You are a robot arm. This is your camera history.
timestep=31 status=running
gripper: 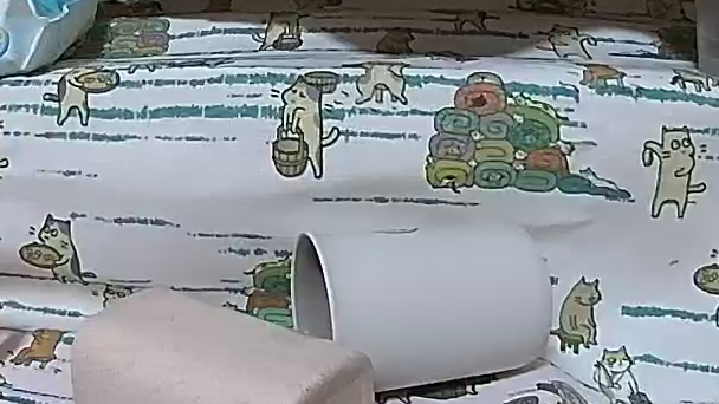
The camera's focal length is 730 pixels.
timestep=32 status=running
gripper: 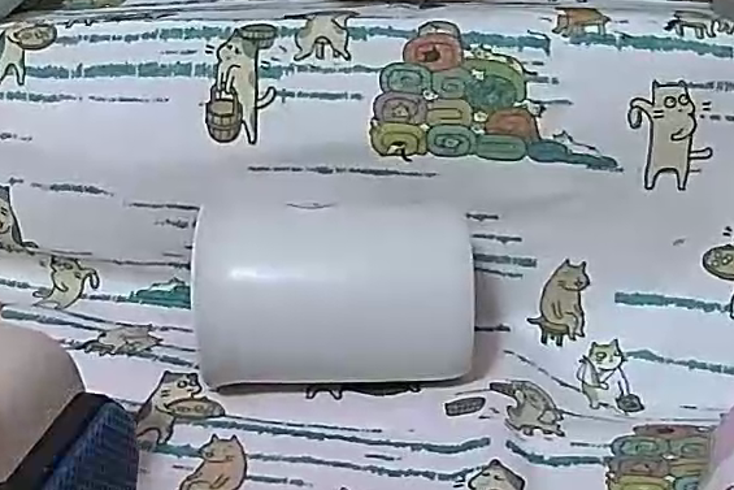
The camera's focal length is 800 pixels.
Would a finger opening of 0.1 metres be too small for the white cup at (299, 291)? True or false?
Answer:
False
